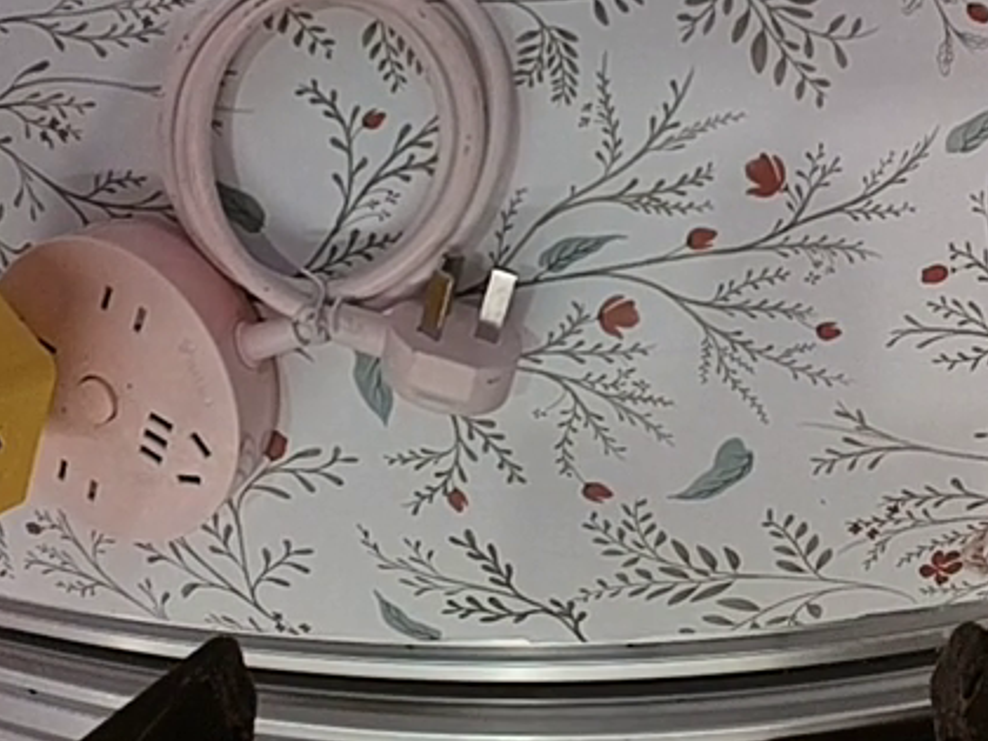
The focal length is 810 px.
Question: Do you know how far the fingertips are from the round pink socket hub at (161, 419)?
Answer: 172 millimetres

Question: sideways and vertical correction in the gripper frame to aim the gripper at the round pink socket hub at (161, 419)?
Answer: left: 125 millimetres; down: 40 millimetres

